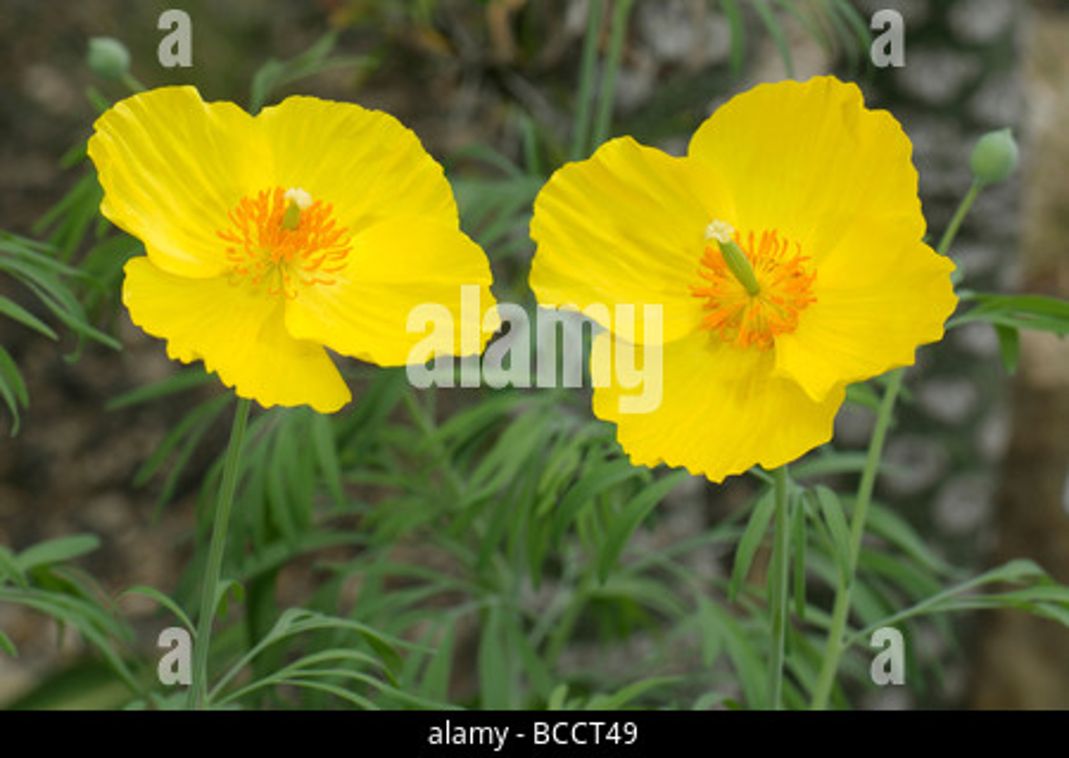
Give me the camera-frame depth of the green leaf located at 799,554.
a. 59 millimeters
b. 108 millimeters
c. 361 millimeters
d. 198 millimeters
c.

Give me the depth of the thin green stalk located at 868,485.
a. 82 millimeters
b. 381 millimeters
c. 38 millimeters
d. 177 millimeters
b.

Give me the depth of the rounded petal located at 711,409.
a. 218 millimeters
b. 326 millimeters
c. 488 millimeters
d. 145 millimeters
b.

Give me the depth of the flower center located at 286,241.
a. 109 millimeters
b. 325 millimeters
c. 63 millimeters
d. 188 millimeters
b.

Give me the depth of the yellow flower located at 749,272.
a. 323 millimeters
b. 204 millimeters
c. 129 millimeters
a.

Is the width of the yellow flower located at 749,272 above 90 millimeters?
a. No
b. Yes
a.

